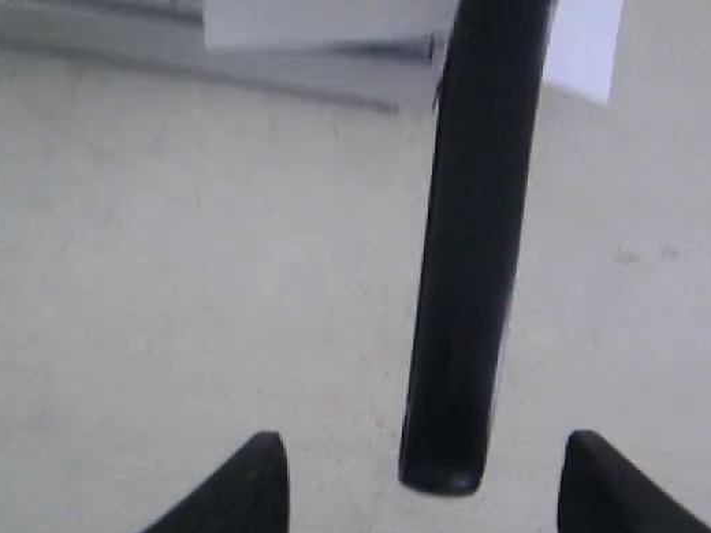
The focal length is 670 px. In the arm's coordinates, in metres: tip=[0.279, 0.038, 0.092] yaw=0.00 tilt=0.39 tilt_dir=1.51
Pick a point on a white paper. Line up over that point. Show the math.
White paper: at (598, 21)
Where the gripper would land: (413, 403)
Offset right in the picture ~ 0.046 m
Offset up in the picture ~ 0.109 m
Picture right, in the arm's axes = (cos(yaw), sin(yaw)) = (cos(0.00), sin(0.00)) = (1.000, 0.000)
Picture up, in the arm's axes = (-sin(yaw), cos(yaw)) = (0.000, 1.000)
Move = offset right * picture right + offset up * picture up = 0.046 * (1.000, 0.000) + 0.109 * (0.000, 1.000) = (0.046, 0.109) m
Goal = tip + move = (0.279, 0.038) + (0.046, 0.109) = (0.325, 0.147) m
Length of the move = sqrt(0.046**2 + 0.109**2) = 0.118 m
Lined up before the move (within 0.02 m)? 0.118 >= 0.02, so no
